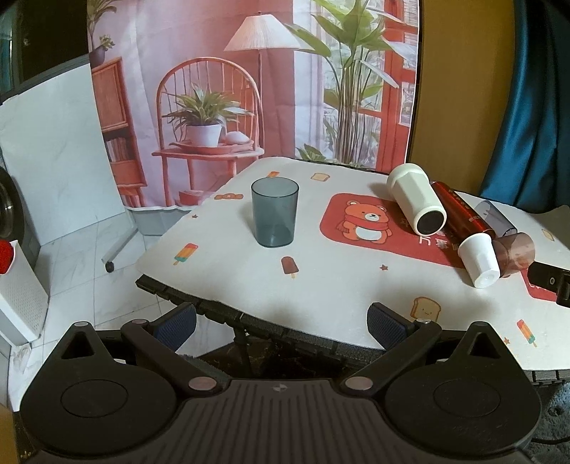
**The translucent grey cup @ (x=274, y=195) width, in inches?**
~2.4 inches

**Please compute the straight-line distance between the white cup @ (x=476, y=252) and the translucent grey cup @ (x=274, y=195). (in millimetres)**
~317 millimetres

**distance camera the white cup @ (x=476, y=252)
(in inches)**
~12.7 inches

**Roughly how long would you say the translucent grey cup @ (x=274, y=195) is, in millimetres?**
~106 millimetres

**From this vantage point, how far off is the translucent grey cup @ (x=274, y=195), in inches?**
~14.8 inches

